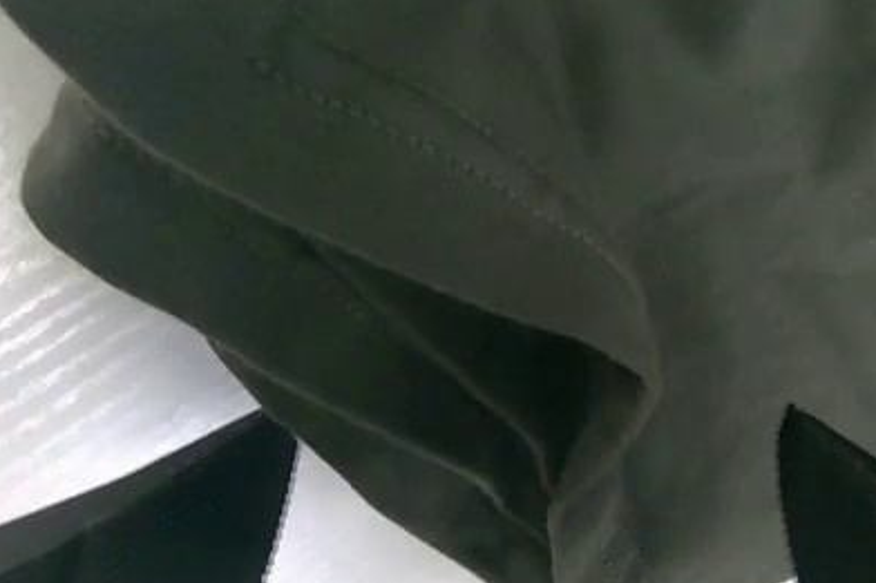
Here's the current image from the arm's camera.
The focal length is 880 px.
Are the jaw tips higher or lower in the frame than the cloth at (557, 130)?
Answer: Lower.
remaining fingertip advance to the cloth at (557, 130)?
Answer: 5.5 centimetres.
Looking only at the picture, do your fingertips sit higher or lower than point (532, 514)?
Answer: Higher.
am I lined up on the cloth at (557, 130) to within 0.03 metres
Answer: Yep.
